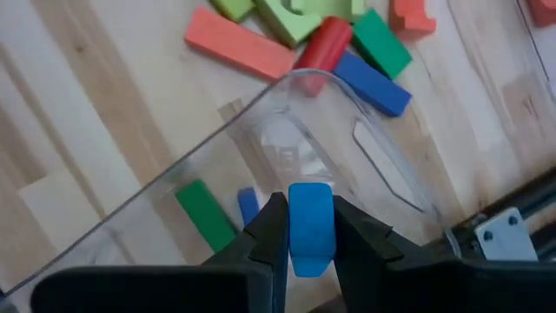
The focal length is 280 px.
- the green block at x=204, y=214 to the salmon bar at x=239, y=43 dist: 14.4 cm
- the red cylinder at x=322, y=47 distance from viewpoint: 22.8 cm
- the green block at x=204, y=214 depth estimate: 23.6 cm
- distance the red cylinder at x=322, y=47 to the blue block at x=310, y=224: 17.7 cm
- nearer item, the long blue bar at x=372, y=83 vs the blue block at x=310, y=224: the blue block
